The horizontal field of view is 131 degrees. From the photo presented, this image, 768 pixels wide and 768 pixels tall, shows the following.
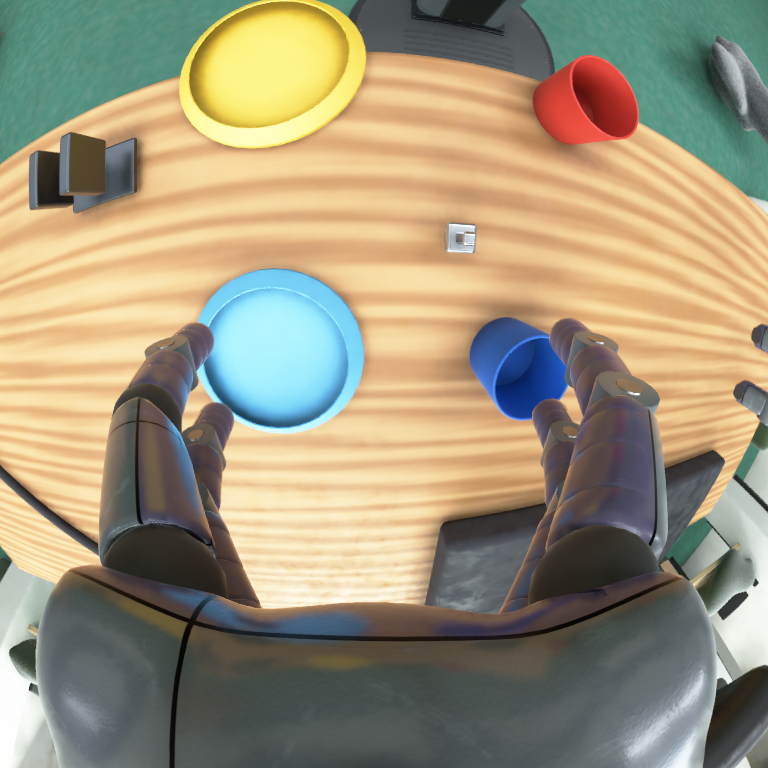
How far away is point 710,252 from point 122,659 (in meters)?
0.672

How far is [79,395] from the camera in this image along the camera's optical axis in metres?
0.313

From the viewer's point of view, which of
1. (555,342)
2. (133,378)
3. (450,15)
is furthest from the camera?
(450,15)

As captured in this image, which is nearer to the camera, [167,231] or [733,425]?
[167,231]

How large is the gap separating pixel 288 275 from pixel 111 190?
0.216 metres

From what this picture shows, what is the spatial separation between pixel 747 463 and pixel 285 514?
5.116 meters

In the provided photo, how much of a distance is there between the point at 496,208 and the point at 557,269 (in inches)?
3.90

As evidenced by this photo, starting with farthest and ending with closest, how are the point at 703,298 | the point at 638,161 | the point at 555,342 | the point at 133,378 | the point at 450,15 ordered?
1. the point at 450,15
2. the point at 703,298
3. the point at 638,161
4. the point at 555,342
5. the point at 133,378

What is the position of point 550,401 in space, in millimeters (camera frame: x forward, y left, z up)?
(157, -85, -9)

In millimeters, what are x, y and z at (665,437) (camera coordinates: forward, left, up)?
(484, -541, -103)

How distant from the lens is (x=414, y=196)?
0.912ft

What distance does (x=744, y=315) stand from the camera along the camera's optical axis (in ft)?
1.281

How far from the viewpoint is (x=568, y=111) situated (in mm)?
198

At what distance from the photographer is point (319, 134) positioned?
0.241m

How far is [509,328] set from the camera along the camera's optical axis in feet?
1.001

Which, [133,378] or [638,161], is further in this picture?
[638,161]

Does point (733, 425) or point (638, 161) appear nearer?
point (638, 161)

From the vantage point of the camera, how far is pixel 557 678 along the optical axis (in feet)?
0.067

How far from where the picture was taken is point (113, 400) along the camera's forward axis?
324mm

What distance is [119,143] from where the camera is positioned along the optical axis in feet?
0.641

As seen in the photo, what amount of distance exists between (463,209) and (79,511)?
74.6 cm

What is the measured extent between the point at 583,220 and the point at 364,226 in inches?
9.60

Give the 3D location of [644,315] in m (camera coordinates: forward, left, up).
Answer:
(0.362, -0.359, 0.095)
